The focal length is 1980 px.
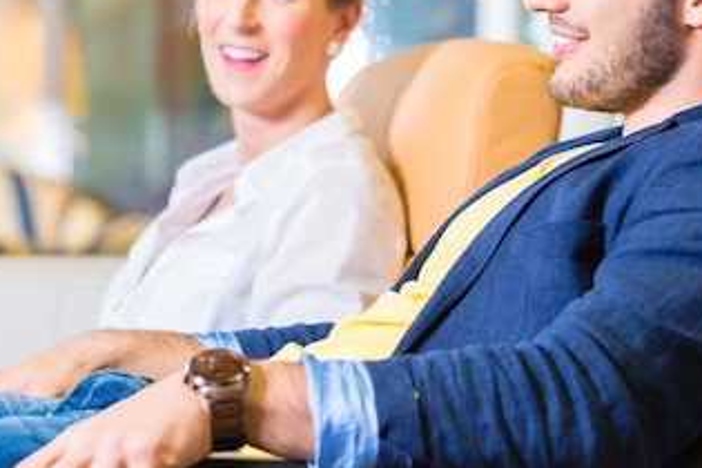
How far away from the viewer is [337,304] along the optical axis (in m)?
2.06

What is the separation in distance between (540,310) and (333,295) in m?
0.64

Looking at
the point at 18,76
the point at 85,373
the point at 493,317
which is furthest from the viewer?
the point at 18,76

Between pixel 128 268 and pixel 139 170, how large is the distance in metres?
4.83

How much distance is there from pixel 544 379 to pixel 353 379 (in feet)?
0.40

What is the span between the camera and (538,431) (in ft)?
4.09

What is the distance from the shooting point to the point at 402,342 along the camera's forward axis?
1552 millimetres

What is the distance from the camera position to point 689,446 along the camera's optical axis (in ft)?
4.46

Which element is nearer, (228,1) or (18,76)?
(228,1)

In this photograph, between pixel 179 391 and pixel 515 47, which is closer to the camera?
pixel 179 391

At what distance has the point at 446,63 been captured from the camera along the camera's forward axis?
7.34 ft

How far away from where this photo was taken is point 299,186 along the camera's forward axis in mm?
2161

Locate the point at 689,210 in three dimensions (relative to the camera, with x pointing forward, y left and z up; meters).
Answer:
(1.36, -0.23, 0.02)

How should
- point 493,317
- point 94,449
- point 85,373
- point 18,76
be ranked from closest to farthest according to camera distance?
point 94,449
point 493,317
point 85,373
point 18,76

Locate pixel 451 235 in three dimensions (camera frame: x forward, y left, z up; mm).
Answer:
(1757, -88, -1)

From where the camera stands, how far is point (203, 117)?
7.28m

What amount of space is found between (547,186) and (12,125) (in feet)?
20.2

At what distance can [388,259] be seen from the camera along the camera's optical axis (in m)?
2.13

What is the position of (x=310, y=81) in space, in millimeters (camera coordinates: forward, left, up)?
(2362, 48, 183)

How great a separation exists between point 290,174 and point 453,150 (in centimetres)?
18

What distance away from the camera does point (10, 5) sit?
762 cm

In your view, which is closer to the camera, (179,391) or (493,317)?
(179,391)

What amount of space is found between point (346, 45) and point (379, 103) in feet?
0.56
